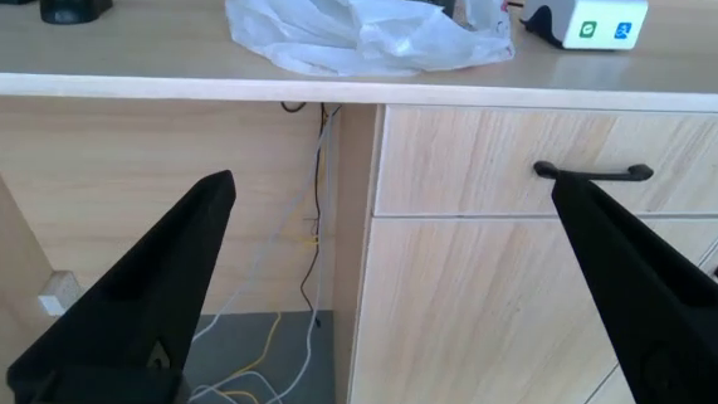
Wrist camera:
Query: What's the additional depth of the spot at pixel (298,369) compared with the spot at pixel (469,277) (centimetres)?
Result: 58.7cm
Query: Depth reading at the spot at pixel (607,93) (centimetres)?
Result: 38.0cm
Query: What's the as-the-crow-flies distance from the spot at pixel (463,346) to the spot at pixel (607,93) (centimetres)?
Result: 40.9cm
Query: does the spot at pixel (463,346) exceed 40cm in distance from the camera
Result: yes
